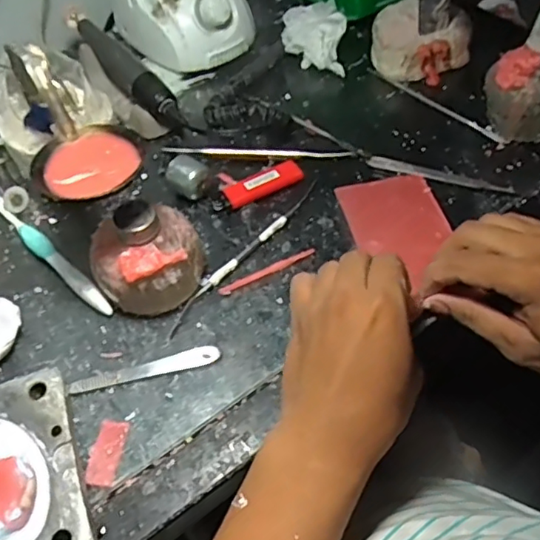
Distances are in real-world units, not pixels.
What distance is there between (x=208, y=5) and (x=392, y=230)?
28.2cm

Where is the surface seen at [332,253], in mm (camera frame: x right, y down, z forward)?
(48, -13, 442)

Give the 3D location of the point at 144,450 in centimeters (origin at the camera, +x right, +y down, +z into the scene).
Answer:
(-7.7, 11.1, 35.5)

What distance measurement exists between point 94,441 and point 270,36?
458mm

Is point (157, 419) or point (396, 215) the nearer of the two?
point (157, 419)

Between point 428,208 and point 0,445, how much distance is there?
0.341 meters

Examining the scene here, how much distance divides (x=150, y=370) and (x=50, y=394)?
0.069 metres

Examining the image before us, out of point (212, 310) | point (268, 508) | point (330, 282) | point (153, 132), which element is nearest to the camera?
point (268, 508)

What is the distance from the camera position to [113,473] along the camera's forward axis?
34.6 cm

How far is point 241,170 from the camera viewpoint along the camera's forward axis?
497mm

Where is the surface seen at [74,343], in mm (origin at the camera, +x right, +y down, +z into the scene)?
(-136, 51, 402)

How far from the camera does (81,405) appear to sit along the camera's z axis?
372 millimetres

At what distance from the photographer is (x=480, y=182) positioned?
18.50 inches

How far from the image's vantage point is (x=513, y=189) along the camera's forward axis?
46.9cm

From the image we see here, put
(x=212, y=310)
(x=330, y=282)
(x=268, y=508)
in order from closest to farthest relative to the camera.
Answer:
(x=268, y=508)
(x=330, y=282)
(x=212, y=310)

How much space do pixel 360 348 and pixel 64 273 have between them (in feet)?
0.763

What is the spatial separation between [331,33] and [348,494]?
1.454 feet

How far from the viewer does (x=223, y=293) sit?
42.2 cm

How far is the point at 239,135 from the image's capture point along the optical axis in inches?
20.75

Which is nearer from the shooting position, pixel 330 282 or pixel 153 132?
pixel 330 282

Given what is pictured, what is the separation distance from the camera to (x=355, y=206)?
458 mm

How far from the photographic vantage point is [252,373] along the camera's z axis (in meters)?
0.384

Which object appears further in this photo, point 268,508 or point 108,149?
point 108,149
